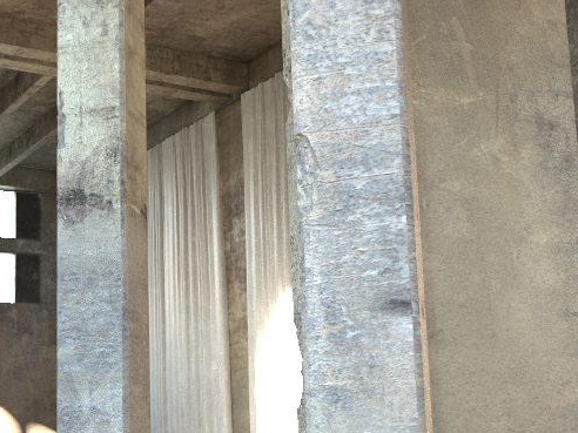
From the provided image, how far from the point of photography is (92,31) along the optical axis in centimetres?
467

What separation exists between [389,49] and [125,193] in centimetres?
184

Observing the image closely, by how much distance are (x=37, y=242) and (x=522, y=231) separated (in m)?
25.1

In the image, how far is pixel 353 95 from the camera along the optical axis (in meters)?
2.99

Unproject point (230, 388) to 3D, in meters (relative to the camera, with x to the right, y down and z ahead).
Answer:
(-1.18, 3.52, 20.84)

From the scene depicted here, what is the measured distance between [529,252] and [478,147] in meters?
0.48

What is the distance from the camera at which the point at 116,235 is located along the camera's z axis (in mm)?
4441

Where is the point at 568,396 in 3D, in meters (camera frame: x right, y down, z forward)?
(1.12, 0.73, 4.20)

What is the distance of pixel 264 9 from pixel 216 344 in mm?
6828

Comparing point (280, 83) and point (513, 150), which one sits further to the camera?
point (280, 83)

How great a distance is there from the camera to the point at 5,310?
27.1m

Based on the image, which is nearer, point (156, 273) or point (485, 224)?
point (485, 224)

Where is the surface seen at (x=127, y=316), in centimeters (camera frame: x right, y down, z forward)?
(-69, 43, 437)

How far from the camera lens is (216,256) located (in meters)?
21.5

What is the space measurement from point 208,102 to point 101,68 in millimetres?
17534

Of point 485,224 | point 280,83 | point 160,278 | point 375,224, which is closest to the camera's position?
point 375,224

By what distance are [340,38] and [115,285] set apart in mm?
1815

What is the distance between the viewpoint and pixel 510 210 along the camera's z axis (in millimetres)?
4232

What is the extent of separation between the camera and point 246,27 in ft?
64.6

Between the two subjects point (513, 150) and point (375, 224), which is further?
point (513, 150)

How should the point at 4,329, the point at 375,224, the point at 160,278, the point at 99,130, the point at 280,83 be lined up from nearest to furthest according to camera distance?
the point at 375,224 → the point at 99,130 → the point at 280,83 → the point at 160,278 → the point at 4,329

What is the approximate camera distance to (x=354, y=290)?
2868 millimetres

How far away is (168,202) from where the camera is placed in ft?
77.3
